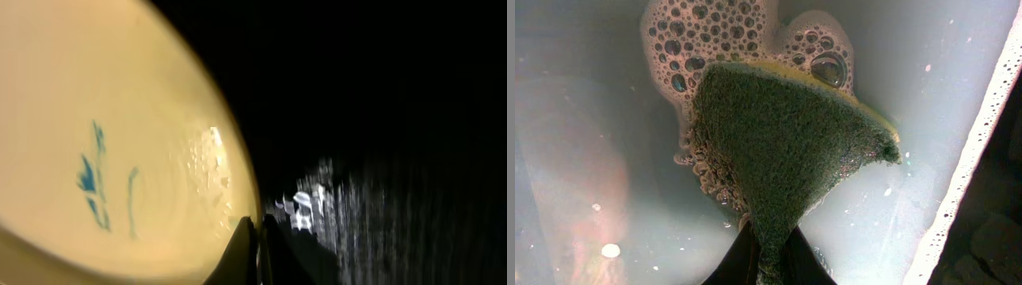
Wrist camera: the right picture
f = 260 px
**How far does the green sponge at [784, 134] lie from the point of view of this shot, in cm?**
7.4 centimetres

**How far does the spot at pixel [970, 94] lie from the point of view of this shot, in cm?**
8.9 centimetres

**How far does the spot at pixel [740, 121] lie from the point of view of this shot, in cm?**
7.6 centimetres

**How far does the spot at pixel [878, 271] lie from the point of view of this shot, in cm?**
11.7 centimetres

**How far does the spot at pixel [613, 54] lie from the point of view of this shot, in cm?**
7.4 centimetres

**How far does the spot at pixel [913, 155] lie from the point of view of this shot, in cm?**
9.6 centimetres

